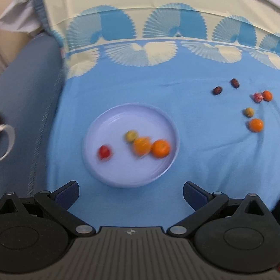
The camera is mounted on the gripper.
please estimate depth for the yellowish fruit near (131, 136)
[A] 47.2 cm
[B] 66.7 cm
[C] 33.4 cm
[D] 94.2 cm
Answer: C
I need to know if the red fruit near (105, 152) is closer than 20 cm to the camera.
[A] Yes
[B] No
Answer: B
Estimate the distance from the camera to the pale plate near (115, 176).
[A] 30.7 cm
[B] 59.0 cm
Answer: A
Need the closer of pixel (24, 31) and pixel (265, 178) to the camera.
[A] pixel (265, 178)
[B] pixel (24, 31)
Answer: A
